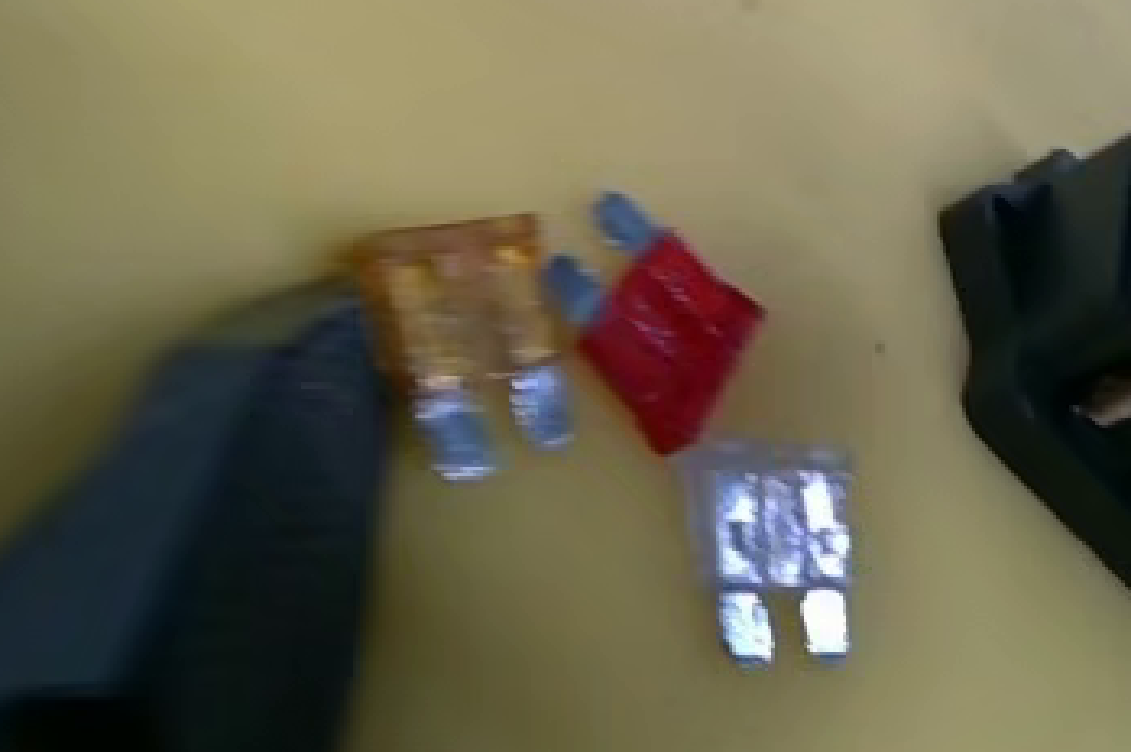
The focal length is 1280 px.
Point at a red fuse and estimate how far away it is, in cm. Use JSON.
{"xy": [669, 338], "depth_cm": 11.7}
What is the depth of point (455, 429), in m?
0.098
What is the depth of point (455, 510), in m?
0.096
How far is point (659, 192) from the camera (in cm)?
12.9
